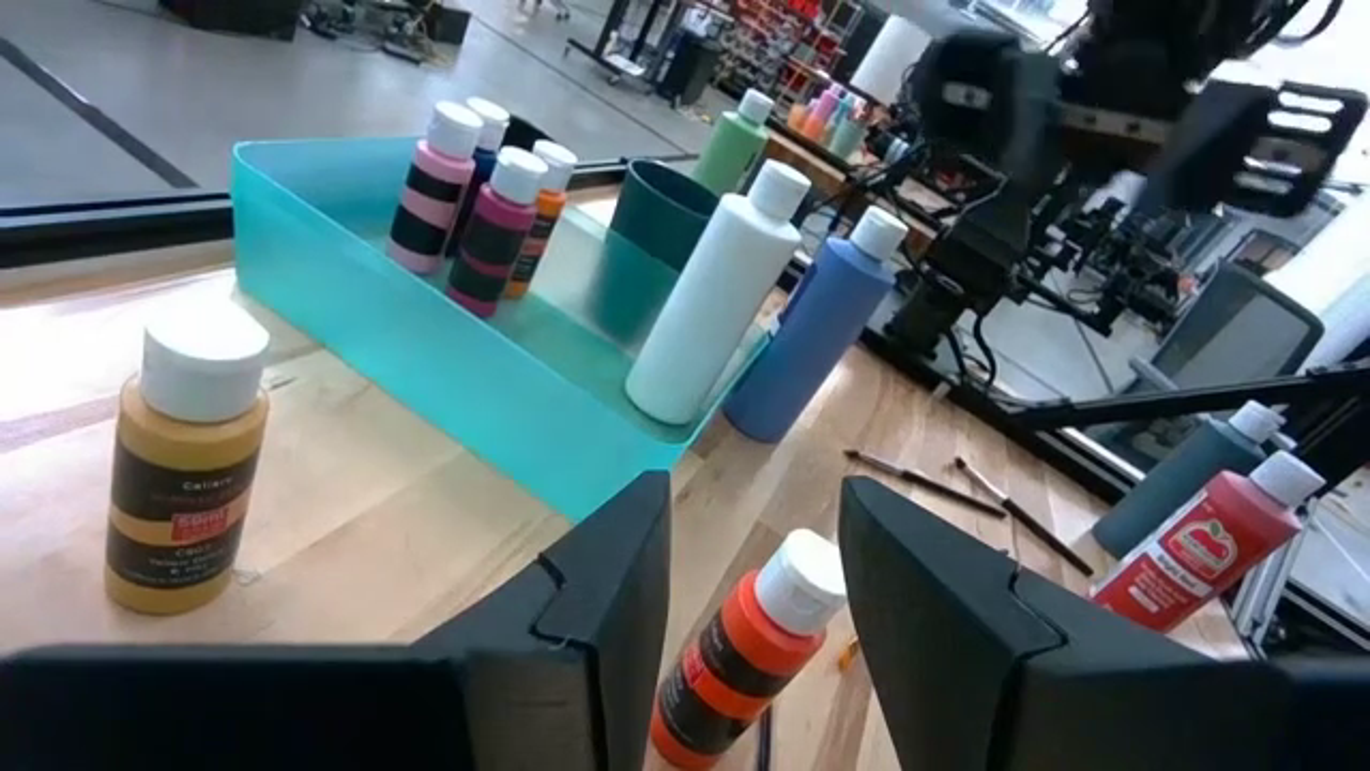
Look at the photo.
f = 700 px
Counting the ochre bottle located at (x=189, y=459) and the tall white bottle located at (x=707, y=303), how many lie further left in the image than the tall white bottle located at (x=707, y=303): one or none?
one
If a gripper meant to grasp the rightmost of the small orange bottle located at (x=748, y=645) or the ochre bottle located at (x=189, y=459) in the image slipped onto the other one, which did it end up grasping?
the ochre bottle
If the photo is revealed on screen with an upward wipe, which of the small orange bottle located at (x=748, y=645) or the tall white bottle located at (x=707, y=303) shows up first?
the small orange bottle
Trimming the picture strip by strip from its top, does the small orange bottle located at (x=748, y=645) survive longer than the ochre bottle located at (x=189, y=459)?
yes
